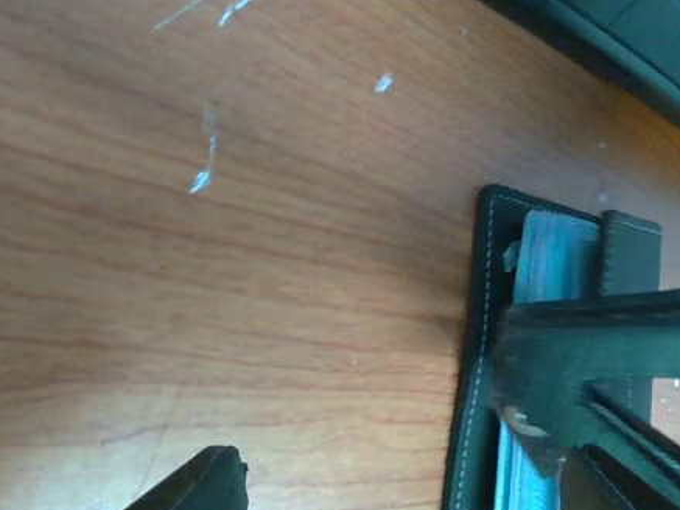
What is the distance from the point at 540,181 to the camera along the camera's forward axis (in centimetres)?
18.9

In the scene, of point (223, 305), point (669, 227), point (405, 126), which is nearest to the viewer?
point (223, 305)

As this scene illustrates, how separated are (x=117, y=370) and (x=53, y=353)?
1.2cm

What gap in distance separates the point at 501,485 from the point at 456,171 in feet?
0.30

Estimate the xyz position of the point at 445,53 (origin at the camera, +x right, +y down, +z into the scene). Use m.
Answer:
(0.029, -0.054, 0.162)

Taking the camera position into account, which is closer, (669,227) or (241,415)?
(241,415)

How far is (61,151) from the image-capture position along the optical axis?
0.360 feet

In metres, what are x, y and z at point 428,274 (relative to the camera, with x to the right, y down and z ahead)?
(0.024, 0.005, 0.162)

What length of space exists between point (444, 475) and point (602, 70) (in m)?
0.12

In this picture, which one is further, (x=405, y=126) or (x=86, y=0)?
(x=405, y=126)

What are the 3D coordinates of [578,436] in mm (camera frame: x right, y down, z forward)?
(48, 36, 118)

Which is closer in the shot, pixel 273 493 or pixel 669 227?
pixel 273 493

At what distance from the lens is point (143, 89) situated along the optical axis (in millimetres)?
117

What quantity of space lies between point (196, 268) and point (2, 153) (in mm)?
39

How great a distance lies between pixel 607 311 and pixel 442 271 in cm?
5.5

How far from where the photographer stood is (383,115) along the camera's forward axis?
151 mm

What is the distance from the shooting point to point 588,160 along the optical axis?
20.4cm

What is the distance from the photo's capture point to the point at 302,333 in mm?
140

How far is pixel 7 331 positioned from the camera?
106mm

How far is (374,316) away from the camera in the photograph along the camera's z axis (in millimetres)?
152

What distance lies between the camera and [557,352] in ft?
0.38

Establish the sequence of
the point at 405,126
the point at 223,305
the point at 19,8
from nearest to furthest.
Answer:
1. the point at 19,8
2. the point at 223,305
3. the point at 405,126

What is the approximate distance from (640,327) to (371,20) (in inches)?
3.68
